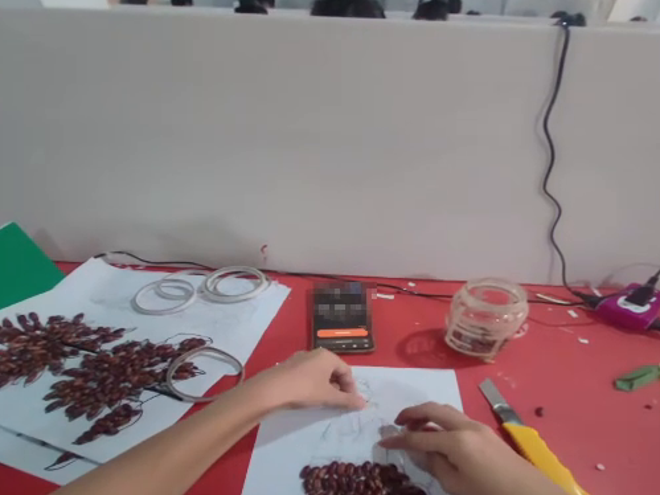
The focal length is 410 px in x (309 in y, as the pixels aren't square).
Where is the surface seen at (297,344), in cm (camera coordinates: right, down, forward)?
(-4.0, 16.2, 51.1)

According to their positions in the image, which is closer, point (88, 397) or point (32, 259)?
point (88, 397)

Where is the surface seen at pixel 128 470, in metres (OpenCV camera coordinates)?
(-0.123, 0.179, 0.237)

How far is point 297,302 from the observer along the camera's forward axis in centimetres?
58.5

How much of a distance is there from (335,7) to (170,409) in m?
1.001

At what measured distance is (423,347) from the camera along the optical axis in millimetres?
496

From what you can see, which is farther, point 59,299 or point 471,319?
point 59,299

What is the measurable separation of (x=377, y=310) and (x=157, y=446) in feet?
1.195

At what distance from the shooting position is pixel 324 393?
36.4 centimetres

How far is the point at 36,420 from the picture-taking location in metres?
0.409

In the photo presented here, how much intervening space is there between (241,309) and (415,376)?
0.272 metres

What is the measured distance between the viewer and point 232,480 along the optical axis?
0.337 meters

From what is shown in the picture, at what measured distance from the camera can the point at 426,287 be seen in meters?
0.617

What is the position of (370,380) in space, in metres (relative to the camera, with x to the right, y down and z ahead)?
(0.047, 0.198, 0.444)

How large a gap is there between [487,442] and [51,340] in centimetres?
52.2

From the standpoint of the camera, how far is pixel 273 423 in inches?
15.71

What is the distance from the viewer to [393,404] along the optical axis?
1.359ft

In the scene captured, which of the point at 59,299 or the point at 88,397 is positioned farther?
the point at 59,299

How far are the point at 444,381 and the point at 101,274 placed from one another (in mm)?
541

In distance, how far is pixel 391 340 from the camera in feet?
1.668

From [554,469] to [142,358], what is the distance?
0.460 meters
